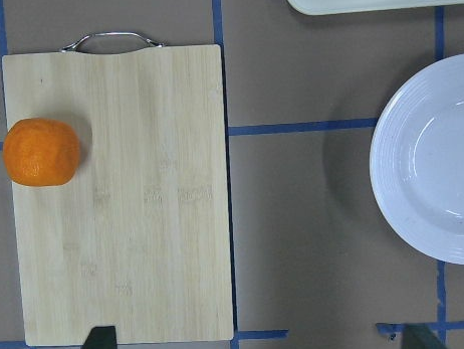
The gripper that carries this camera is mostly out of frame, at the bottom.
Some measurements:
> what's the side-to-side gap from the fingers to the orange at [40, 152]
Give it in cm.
Left by 18.6 cm
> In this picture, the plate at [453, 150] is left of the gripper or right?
Right
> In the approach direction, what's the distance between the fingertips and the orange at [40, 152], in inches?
Approx. 11.5 in
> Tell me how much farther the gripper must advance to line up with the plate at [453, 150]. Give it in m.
Approx. 0.360 m
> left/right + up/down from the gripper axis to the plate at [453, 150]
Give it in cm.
Right by 24.3 cm, then up by 3.9 cm
